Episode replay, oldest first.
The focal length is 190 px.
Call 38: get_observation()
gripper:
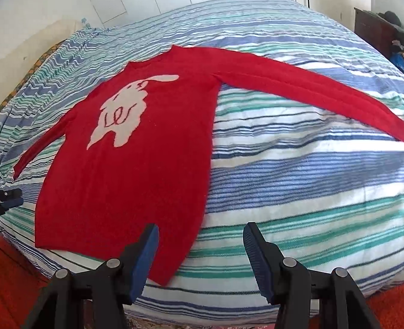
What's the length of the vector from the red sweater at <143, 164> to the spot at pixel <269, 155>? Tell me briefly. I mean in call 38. Just about 15.1 cm.
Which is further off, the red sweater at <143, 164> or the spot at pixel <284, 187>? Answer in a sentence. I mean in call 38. The more distant is the red sweater at <143, 164>.
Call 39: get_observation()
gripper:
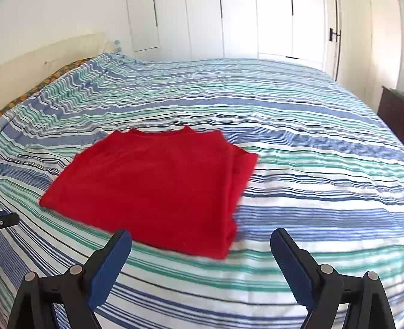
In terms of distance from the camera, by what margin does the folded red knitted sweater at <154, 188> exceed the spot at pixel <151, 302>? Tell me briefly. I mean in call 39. Roughly 12.5 cm farther from the camera.
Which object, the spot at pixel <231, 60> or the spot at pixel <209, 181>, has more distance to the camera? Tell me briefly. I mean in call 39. Looks like the spot at pixel <231, 60>.
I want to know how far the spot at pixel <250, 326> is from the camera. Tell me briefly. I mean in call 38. Approximately 11.9 cm.
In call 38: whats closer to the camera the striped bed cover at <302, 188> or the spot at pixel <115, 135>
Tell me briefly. Should be the striped bed cover at <302, 188>.
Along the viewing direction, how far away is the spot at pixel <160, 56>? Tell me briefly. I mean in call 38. Roughly 44.0 cm.
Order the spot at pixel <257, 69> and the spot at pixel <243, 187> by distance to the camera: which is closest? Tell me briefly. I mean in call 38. Should be the spot at pixel <243, 187>.
